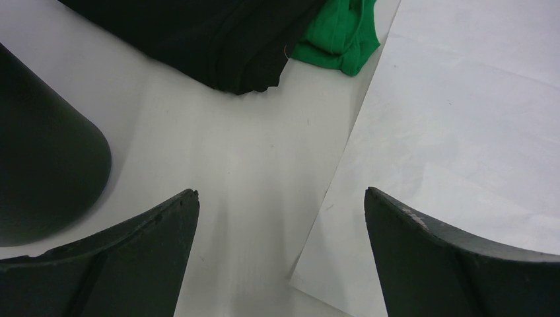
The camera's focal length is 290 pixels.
Checking alignment with the creased white paper sheet seen at (454,144): does the arm go left or right?
Answer:
Right
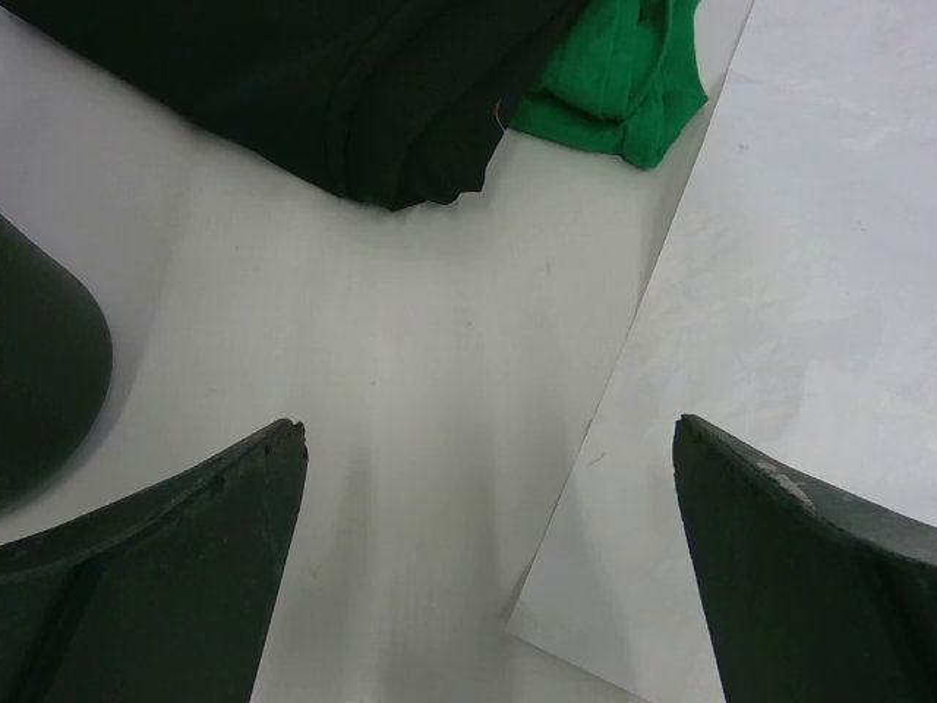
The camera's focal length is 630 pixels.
Checking alignment with the creased white paper sheet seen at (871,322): does the arm go left or right?
Answer:
Right
